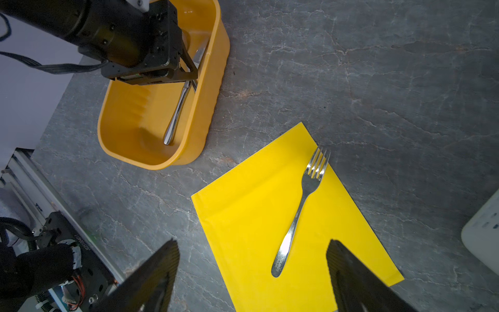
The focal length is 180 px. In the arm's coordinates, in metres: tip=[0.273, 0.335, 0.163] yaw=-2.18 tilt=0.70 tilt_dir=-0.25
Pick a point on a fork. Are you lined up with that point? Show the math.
Fork: pixel (299, 213)
Spot straight below the gripper: (281, 210)
Error right in the picture ~ 0.023 m
Error up in the picture ~ -0.003 m
Picture right, in the arm's axes = (cos(yaw), sin(yaw)) = (cos(-2.18), sin(-2.18)) = (-0.572, -0.820)
Picture up, in the arm's axes = (-sin(yaw), cos(yaw)) = (0.820, -0.572)
Move = error right * picture right + error up * picture up = 0.023 * (-0.572, -0.820) + (-0.003) * (0.820, -0.572) = (-0.016, -0.017) m
Target = tip + move = (0.273, 0.335) + (-0.016, -0.017) = (0.257, 0.318) m
Length of the move = sqrt((-0.016)**2 + (-0.017)**2) = 0.023 m
Lined up (within 0.02 m)? 0.023 >= 0.02, so no
